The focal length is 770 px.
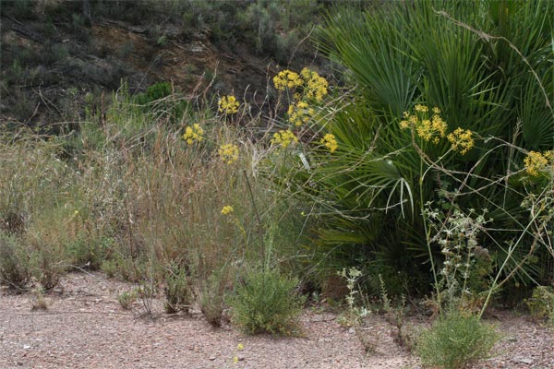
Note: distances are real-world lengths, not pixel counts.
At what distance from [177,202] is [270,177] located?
1.34m

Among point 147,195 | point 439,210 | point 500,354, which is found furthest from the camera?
point 147,195

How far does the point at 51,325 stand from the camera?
4441mm

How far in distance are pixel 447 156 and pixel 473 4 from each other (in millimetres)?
1156

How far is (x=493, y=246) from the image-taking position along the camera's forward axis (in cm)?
480

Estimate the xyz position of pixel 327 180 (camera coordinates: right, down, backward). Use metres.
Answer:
(0.32, -0.03, -4.92)

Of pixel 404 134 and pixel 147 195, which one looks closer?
pixel 404 134

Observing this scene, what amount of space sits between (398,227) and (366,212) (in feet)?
0.72

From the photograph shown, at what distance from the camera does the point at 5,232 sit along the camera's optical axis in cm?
652

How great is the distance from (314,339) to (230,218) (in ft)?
4.87

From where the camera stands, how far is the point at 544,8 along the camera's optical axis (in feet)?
16.5

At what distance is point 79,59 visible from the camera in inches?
708

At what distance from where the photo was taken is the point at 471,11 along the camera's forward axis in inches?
202

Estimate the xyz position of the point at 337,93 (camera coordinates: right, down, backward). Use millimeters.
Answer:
(429, -646, -5500)

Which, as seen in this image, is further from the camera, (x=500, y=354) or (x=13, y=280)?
(x=13, y=280)

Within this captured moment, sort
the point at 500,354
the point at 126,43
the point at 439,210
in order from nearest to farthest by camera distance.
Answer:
the point at 500,354 < the point at 439,210 < the point at 126,43

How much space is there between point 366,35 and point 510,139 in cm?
129

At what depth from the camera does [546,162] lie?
3898 mm

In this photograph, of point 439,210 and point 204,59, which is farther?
point 204,59

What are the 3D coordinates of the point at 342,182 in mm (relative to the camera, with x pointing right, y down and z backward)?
(414, -15, -4922)

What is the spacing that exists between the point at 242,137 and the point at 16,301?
2.28 meters

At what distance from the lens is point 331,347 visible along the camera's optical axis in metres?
4.09

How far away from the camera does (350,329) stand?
14.7ft
